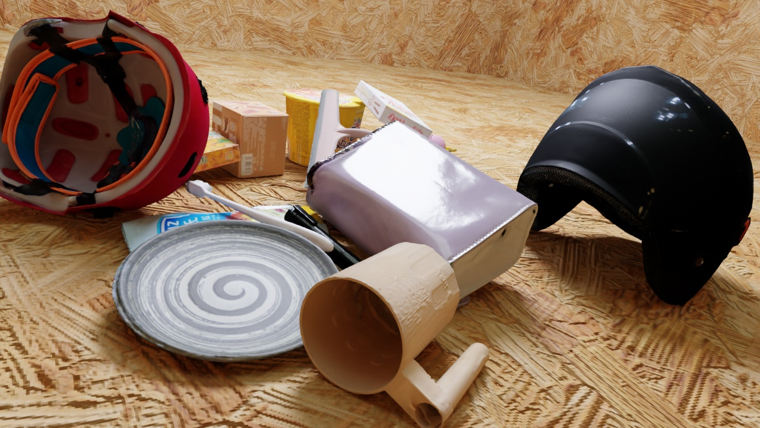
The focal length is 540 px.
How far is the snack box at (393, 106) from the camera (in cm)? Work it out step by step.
Edges: (354, 91), (431, 134)
Real size ≈ 13.6 cm
Size in the image = sqrt((431 - 354)^2 + (134 - 91)^2) = 88 px
Distance from the camera = focal length * real size / size in the image = 540 * 13.6 / 88 = 83.5 cm
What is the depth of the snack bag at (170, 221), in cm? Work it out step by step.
Edges: (122, 234), (319, 214)
Real size ≈ 19.9 cm
Size in the image = sqrt((319 - 122)^2 + (234 - 214)^2) = 198 px
Distance from the camera = focal length * real size / size in the image = 540 * 19.9 / 198 = 54.3 cm
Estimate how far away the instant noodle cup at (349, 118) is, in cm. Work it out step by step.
Edges: (285, 110), (364, 110)
Real size ≈ 13.1 cm
Size in the image = 364 - 285 = 79 px
Distance from the camera = focal length * real size / size in the image = 540 * 13.1 / 79 = 89.5 cm
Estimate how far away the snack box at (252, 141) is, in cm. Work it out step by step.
Edges: (249, 101), (249, 177)
Real size ≈ 11.3 cm
Size in the image = 177 - 101 = 76 px
Distance from the camera = focal length * real size / size in the image = 540 * 11.3 / 76 = 80.3 cm
